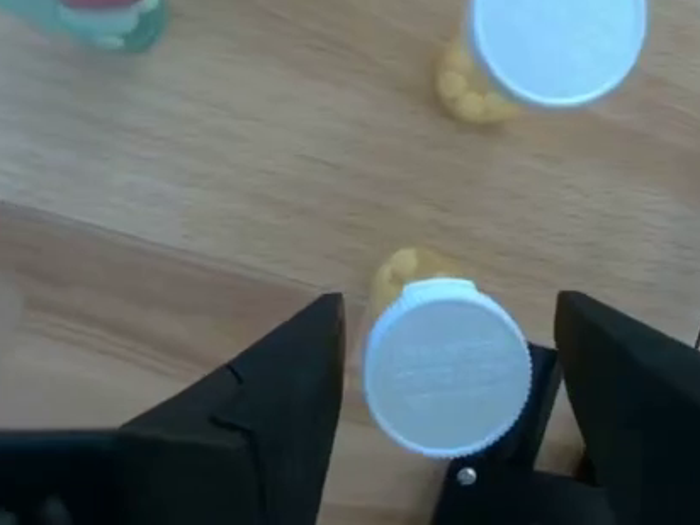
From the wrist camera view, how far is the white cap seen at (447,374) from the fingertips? 2.8 centimeters
